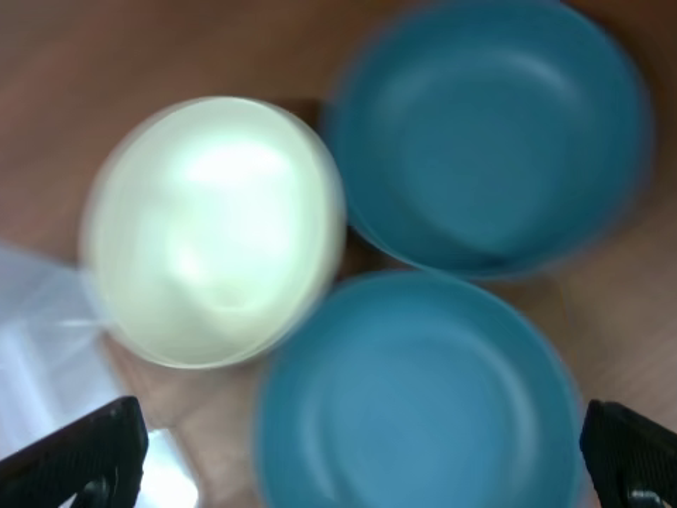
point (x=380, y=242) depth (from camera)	12.6 in
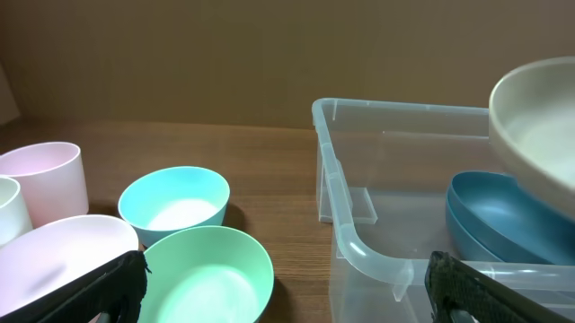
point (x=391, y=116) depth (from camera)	14.8 in
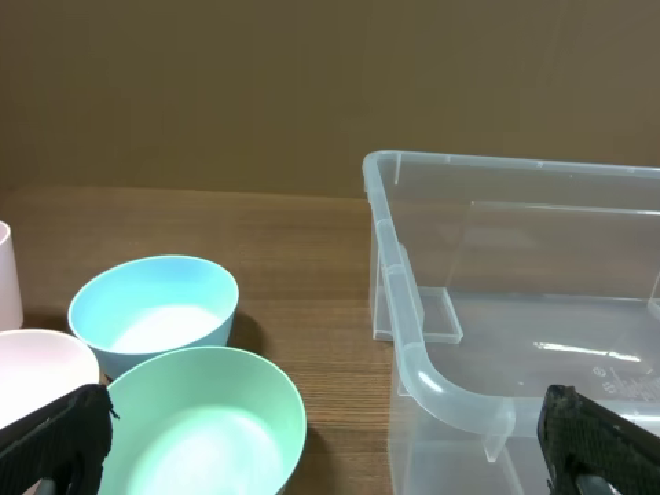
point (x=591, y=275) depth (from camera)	16.6 in
